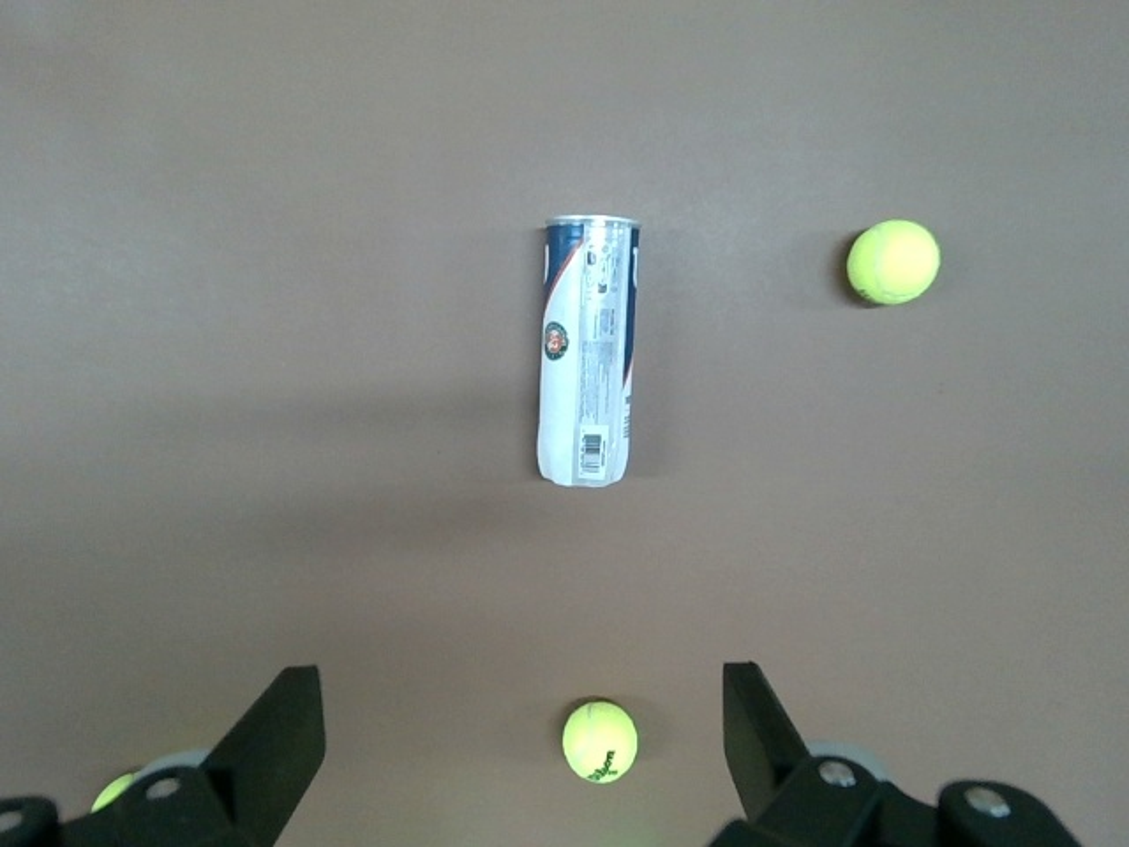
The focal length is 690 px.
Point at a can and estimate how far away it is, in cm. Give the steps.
Pixel: (590, 247)
Edge pixels: (582, 486), (593, 216)
Apparent span = sqrt((593 - 582)**2 + (486 - 216)**2) = 270 px
Actual span ~ 21.0 cm
Distance from the camera = focal length * actual span / apparent span = 690 * 21.0 / 270 = 53.7 cm
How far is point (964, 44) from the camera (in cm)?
54.7
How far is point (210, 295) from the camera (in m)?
0.586
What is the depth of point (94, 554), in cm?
62.9
